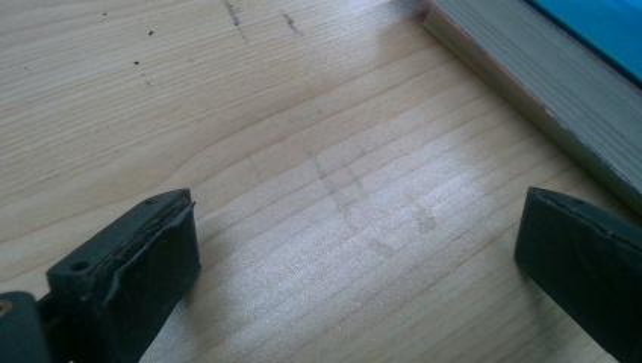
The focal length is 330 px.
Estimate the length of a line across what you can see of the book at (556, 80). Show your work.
Actual size ~ 2.9 cm
Endpoints: (527, 115), (586, 47)
Apparent size = sqrt((586 - 527)**2 + (115 - 47)**2) = 90 px
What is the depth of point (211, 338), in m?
0.089
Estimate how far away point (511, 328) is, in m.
0.089
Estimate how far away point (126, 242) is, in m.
0.062
